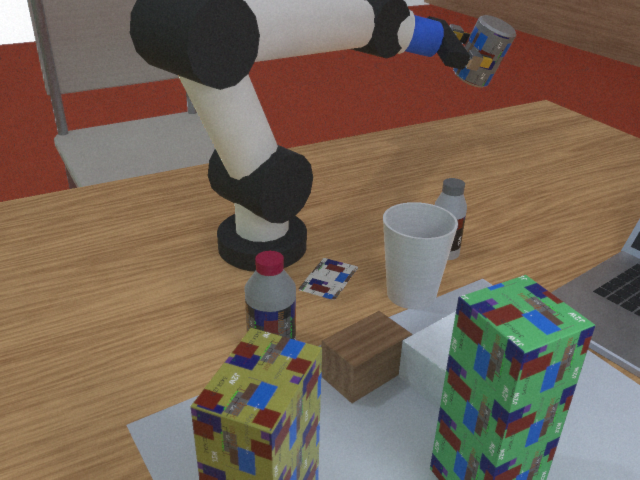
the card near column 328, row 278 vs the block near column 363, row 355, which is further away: the card
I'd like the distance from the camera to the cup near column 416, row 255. 75.3 centimetres
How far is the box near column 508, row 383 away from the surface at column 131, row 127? 158.9 centimetres
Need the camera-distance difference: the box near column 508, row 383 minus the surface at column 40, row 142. -241.5 centimetres
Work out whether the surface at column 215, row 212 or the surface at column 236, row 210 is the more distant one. the surface at column 215, row 212
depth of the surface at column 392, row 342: 67.2 centimetres
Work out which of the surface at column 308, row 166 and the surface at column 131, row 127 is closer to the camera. the surface at column 308, row 166
